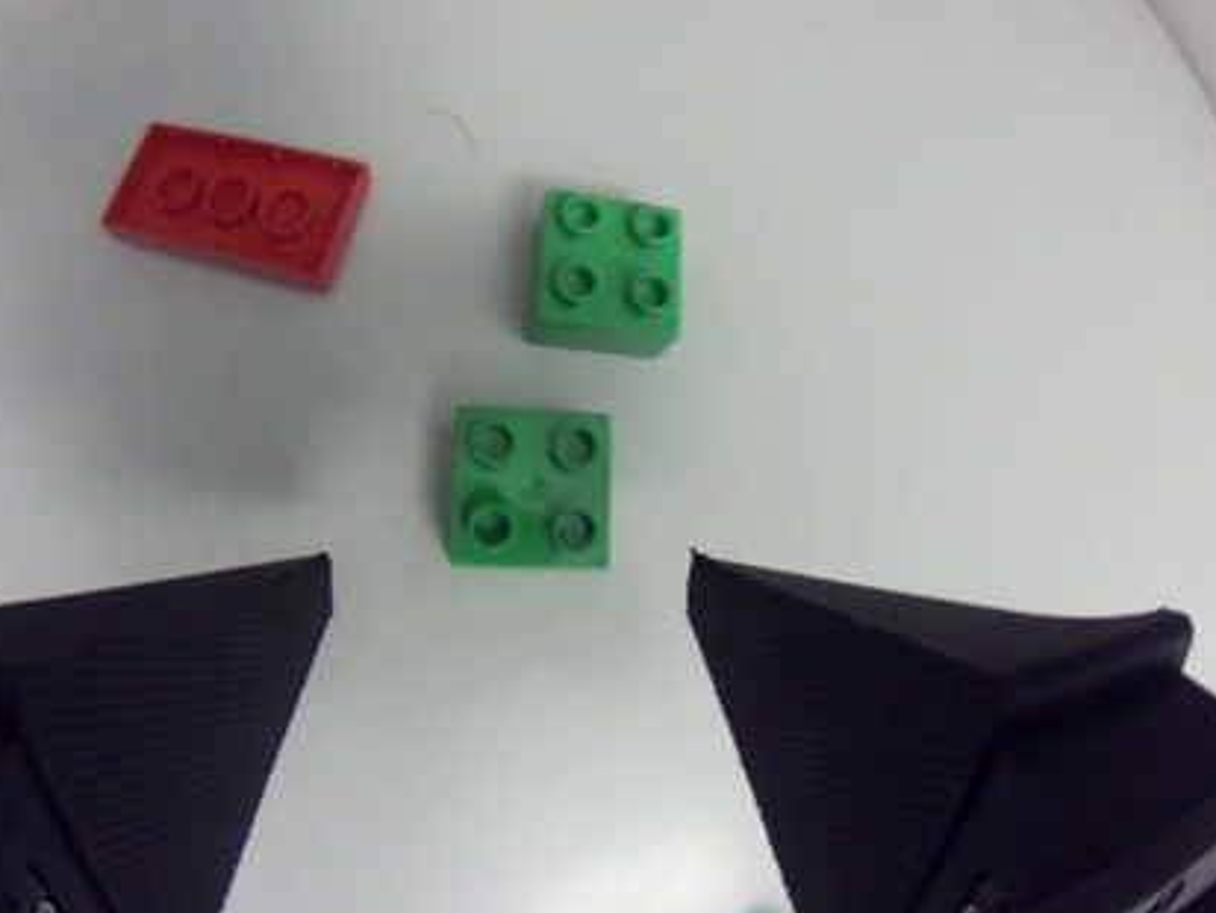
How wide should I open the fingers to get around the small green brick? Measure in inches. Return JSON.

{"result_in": 1.2}

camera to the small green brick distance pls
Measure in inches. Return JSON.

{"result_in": 5.1}

